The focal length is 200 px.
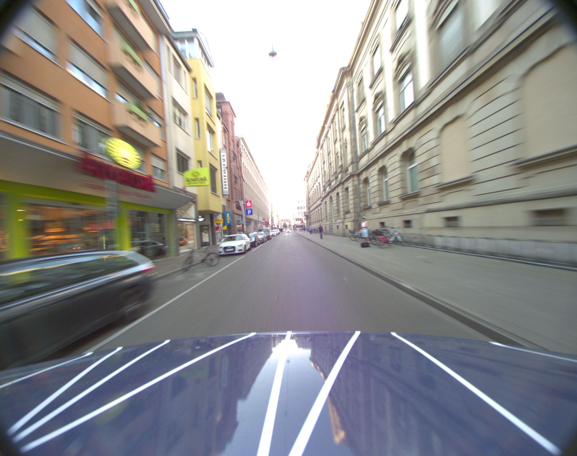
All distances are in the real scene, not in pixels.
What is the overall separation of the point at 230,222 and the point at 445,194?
2115cm

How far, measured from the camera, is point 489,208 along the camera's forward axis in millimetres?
7270

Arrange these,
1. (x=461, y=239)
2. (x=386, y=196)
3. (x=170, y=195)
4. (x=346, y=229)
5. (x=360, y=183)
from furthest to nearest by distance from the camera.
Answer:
(x=346, y=229) > (x=360, y=183) > (x=386, y=196) > (x=170, y=195) > (x=461, y=239)

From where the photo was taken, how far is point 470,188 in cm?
832

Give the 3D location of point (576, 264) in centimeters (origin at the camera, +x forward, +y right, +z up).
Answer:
(511, 725, -86)

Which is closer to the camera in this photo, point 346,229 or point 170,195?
point 170,195

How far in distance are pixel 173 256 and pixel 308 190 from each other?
2271 inches

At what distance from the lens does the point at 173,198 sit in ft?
38.4

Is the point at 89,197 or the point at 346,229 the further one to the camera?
the point at 346,229

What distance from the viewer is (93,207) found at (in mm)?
8416

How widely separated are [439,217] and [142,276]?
11.7 m

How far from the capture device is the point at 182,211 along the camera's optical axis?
16.6 metres

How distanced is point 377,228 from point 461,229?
7.95 metres

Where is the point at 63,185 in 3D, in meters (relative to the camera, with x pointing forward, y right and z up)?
(6.51, -7.28, 1.44)

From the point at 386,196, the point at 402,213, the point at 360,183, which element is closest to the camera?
the point at 402,213

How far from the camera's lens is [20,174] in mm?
5419

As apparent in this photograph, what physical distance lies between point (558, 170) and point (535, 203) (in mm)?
957

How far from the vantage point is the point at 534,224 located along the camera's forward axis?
604 centimetres

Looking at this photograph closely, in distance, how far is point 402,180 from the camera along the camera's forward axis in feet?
43.2

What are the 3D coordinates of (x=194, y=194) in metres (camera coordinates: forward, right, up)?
(17.21, -8.07, 3.02)

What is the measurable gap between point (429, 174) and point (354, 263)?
6616 millimetres

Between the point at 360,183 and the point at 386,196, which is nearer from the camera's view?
the point at 386,196

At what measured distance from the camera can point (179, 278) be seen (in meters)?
8.20
